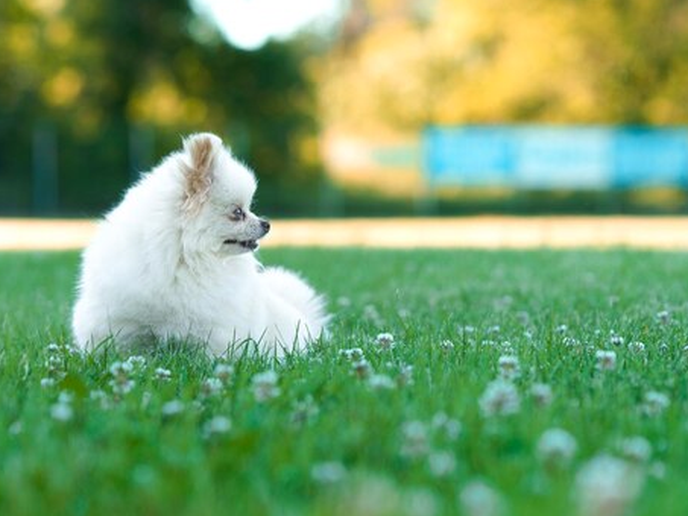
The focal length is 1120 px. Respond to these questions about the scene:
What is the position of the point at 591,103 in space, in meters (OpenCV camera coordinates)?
(8.25, -5.14, 37.13)

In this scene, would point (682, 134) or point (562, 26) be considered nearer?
point (682, 134)

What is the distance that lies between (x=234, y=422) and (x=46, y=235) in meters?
18.4

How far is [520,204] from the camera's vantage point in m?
30.1

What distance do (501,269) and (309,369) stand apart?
653 centimetres

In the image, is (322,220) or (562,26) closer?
(322,220)

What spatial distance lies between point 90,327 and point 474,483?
2.96 m

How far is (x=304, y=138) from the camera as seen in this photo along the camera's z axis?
31.3 meters

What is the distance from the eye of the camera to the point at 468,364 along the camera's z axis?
4519 mm

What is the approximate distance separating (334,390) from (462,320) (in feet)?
9.01

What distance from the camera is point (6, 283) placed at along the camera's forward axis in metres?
10.3

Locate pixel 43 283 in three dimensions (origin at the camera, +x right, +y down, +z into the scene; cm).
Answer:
(-274, 23, 1028)

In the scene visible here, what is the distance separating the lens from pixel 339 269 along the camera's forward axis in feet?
36.1

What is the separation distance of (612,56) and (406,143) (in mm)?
11319

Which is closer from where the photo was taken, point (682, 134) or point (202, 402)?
point (202, 402)

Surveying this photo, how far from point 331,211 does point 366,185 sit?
1205 millimetres

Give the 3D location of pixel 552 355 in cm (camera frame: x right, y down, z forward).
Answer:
(87, 41, 468)

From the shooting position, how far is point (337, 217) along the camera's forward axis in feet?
99.2

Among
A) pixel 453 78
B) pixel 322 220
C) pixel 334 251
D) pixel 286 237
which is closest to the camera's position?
pixel 334 251

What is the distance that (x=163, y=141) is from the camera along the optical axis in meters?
31.0

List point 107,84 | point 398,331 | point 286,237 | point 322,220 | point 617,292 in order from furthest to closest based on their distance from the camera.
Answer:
point 107,84 → point 322,220 → point 286,237 → point 617,292 → point 398,331

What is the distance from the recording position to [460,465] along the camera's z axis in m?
2.98

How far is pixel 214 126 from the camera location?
3305 cm
